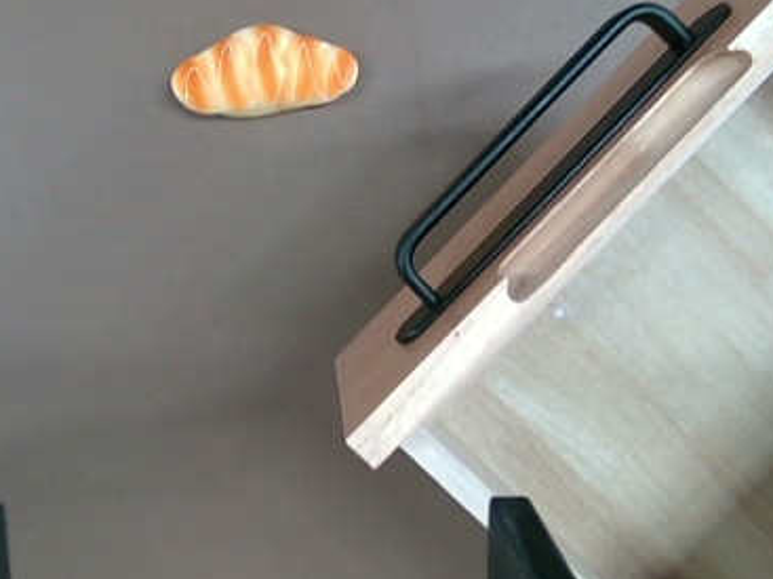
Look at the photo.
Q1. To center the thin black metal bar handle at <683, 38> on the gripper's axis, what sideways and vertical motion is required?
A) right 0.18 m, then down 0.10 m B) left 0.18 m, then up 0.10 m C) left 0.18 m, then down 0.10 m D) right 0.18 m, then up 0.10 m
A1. D

